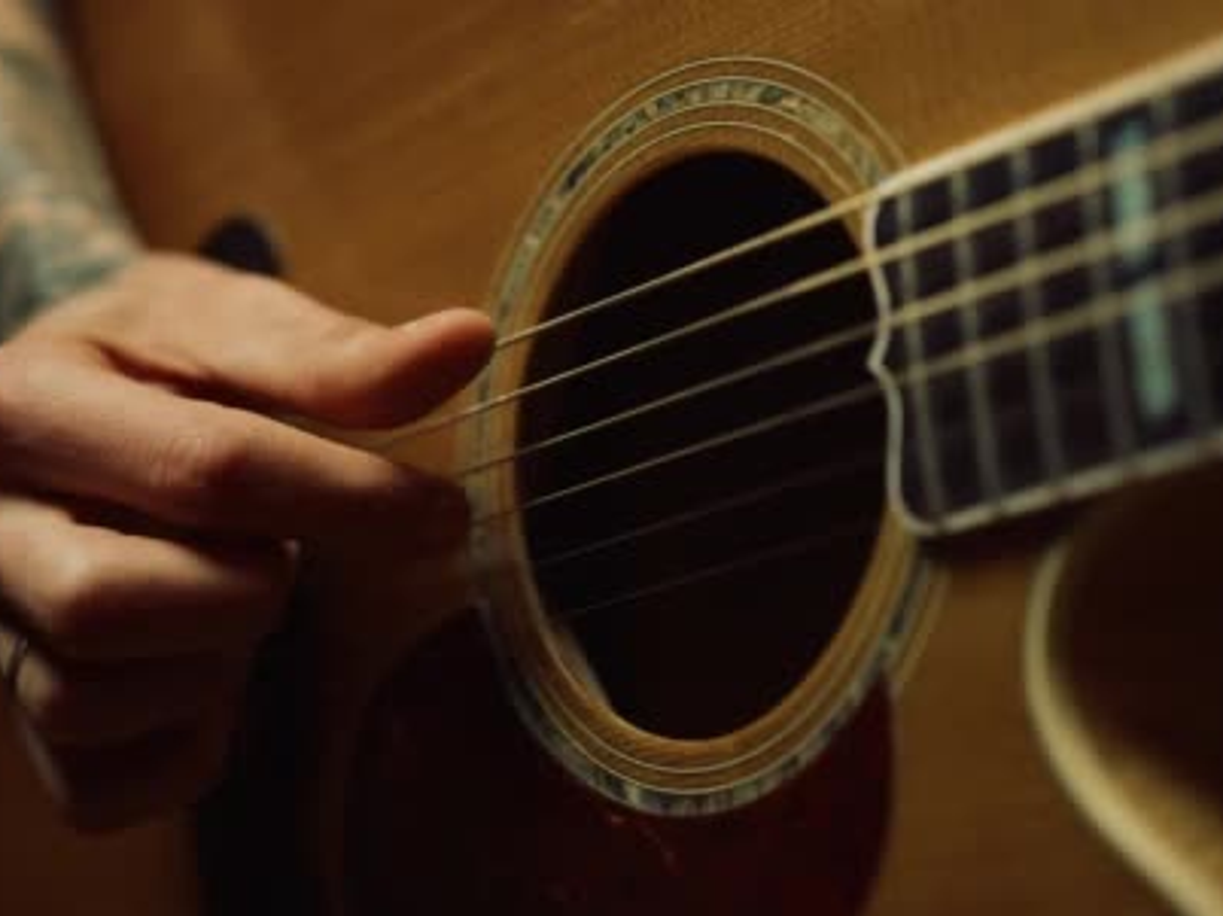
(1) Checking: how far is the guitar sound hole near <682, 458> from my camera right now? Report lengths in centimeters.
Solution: 43.0
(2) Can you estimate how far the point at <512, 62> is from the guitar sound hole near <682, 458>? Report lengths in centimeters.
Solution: 8.1
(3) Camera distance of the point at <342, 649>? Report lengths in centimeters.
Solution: 45.7
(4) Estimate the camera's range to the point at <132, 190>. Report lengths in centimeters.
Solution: 54.8
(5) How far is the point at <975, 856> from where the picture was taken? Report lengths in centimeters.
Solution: 34.7
